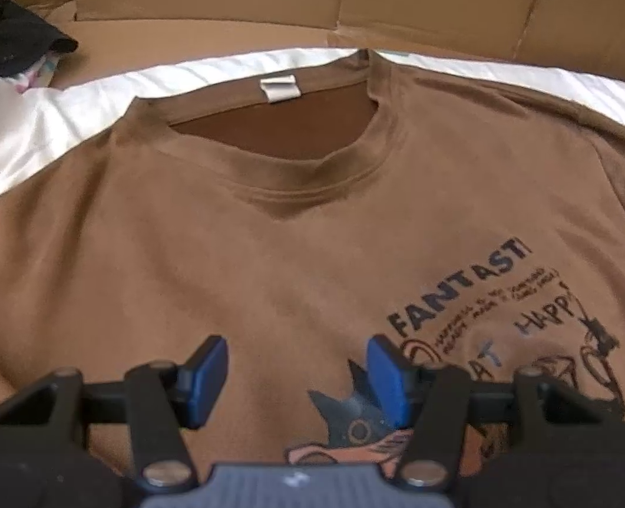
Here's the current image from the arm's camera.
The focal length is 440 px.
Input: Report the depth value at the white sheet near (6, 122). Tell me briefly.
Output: 234 mm or so.
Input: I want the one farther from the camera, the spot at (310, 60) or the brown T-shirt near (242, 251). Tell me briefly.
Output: Probably the spot at (310, 60).
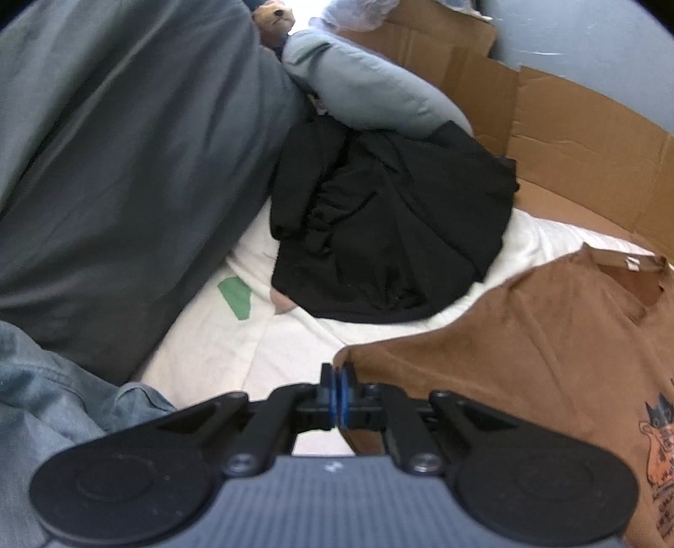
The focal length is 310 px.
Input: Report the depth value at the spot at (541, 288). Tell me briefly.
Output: 266 mm or so.
